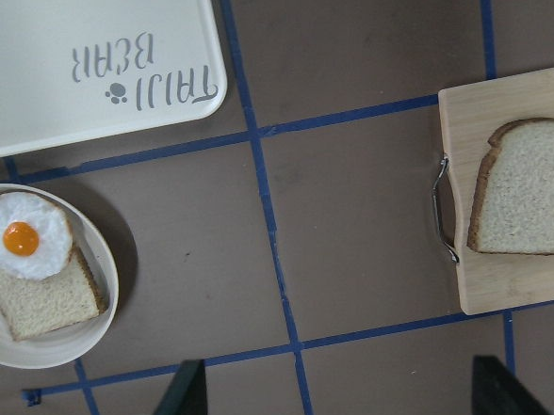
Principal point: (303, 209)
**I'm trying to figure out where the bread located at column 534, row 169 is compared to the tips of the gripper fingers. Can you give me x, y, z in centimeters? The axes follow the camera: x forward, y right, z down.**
(26.7, 21.4, -9.7)

